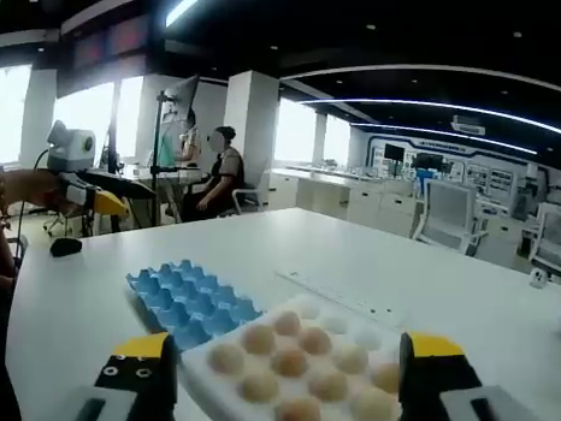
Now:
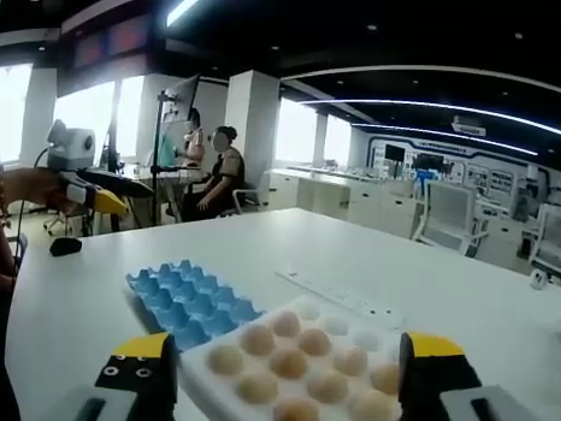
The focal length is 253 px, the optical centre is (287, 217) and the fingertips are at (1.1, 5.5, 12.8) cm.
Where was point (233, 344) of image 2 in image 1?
[234, 343]
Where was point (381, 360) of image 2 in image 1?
[381, 359]
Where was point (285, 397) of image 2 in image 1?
[287, 396]
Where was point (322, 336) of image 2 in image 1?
[322, 335]
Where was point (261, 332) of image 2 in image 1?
[262, 331]
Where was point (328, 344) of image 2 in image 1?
[328, 343]
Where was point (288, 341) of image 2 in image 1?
[288, 340]
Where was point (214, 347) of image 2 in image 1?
[215, 346]
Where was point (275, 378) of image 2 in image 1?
[276, 377]
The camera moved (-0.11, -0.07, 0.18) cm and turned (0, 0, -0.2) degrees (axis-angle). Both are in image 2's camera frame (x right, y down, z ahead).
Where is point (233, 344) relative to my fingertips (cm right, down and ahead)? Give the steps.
Match in image 1: (234, 343)
Lens distortion: too large to triangulate
Estimated depth ≈ 27.6 cm
Right of the camera ≈ -6.6 cm
Down from the camera ≈ 15.6 cm
Offset = (right, down, depth) - fingertips = (-6.6, 15.6, 27.6) - (1.1, 5.5, 12.8) = (-7.7, 10.1, 14.8) cm
Is that point where the fingertips would close? no
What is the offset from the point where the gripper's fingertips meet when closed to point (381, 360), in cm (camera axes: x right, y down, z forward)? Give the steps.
Match in image 1: (381, 359)
Lens distortion: too large to triangulate
Estimated depth ≈ 25.9 cm
Right of the camera ≈ 11.5 cm
Down from the camera ≈ 17.6 cm
Offset = (right, down, depth) - fingertips = (11.5, 17.6, 25.9) - (1.1, 5.5, 12.8) = (10.4, 12.1, 13.1) cm
Is that point where the fingertips would close? no
